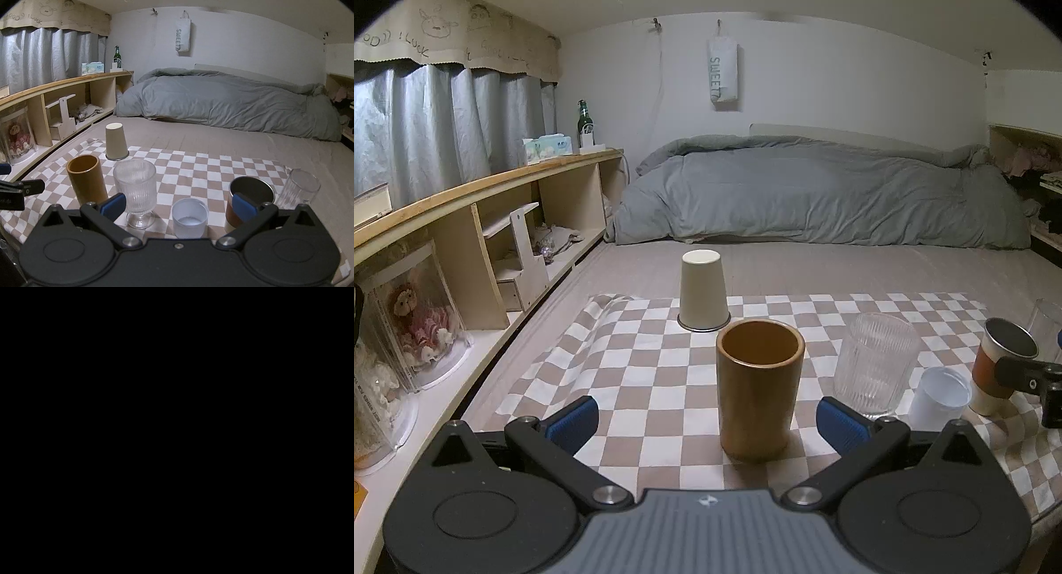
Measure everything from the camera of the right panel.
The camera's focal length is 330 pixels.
What is the length of the cream paper cup at (703, 288) at its widest or tallest, whichever is longer in cm? Round it. Answer: 12 centimeters
The checkered cloth at (627, 366) is how far from the camera in cm? Round it. Answer: 42 centimeters
How wide is the cream paper cup at (703, 288), for grasping purposes in cm? Round it. Answer: 7 centimeters
How far is the bed at (840, 270) from me, looking through this camera in cm? Round it. Answer: 88 centimeters
